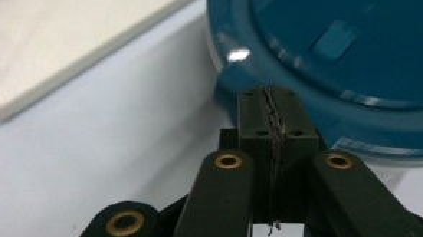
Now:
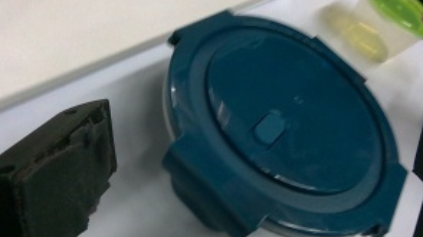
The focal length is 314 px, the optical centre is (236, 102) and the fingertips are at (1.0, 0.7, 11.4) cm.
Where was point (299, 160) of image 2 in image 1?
[377, 73]
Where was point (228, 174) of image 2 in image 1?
[291, 99]
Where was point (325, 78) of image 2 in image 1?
out of view
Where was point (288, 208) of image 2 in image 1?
[372, 130]
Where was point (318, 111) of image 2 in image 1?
[395, 16]
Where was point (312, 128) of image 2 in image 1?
[390, 36]
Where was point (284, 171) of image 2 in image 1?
[359, 88]
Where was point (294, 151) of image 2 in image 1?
[368, 65]
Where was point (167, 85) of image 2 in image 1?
[209, 21]
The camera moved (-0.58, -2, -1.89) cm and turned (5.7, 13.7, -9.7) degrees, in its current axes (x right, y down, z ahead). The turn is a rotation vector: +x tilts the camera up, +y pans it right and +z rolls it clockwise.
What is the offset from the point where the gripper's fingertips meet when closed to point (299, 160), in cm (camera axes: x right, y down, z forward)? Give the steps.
Same point in image 1: (377, 73)
Lens distortion: small
With the camera's turn undone = (377, 73) rotated by (-5.7, -13.7, 9.7) degrees = (294, 122)
Disparity in y = 122 − 160 = -38 px
Pixels from centre = 122 − 102 = 20 px
Depth = (focal length × move down − pixels from centre × move ahead) ÷ disparity = (314 × (-2) − 20 × (-1.89)) ÷ (-38) = (-628 − (-37.8)) ÷ (-38) = -590.2 ÷ (-38) = 15.5 cm
Right of the camera = (x − centre x) × depth ÷ focal length = (299 − 236) × 15.5 ÷ 314 = 3.1 cm
Down from the camera = (y − centre y) × depth ÷ focal length = (160 − 102) × 15.5 ÷ 314 = 2.9 cm
Offset = (right, down, depth) − fingertips = (3.1, 2.9, 15.5) − (1.0, 0.7, 11.4) = (2.1, 2.2, 4.1) cm
Between the fingers? no
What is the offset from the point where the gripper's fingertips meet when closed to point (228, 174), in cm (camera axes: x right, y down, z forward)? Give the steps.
Same point in image 1: (291, 99)
Lens distortion: small
With the camera's turn undone = (291, 99) rotated by (-5.7, -13.7, 9.7) degrees = (213, 133)
Disparity in y = 133 − 174 = -41 px
Pixels from centre = 133 − 102 = 31 px
Depth = (focal length × move down − pixels from centre × move ahead) ÷ disparity = (314 × (-2) − 31 × (-1.89)) ÷ (-41) = (-628 − (-58.59)) ÷ (-41) = -569.41 ÷ (-41) = 13.9 cm
Right of the camera = (x − centre x) × depth ÷ focal length = (228 − 236) × 13.9 ÷ 314 = -0.4 cm
Down from the camera = (y − centre y) × depth ÷ focal length = (174 − 102) × 13.9 ÷ 314 = 3.2 cm
Offset = (right, down, depth) − fingertips = (-0.4, 3.2, 13.9) − (1.0, 0.7, 11.4) = (-1.4, 2.5, 2.5) cm
Between the fingers? no
